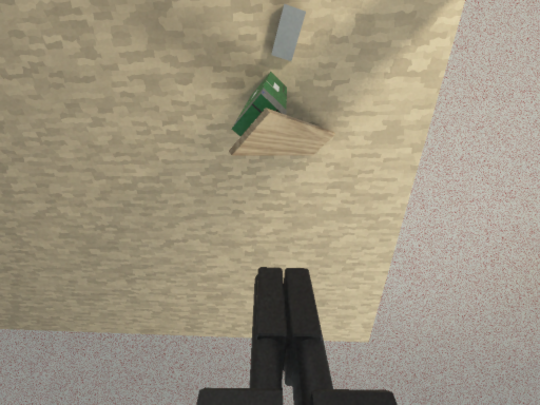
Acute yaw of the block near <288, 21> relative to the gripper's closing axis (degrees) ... 77
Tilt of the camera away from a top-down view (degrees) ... 33
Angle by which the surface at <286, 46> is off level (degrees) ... 0
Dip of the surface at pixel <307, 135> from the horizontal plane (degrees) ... 58
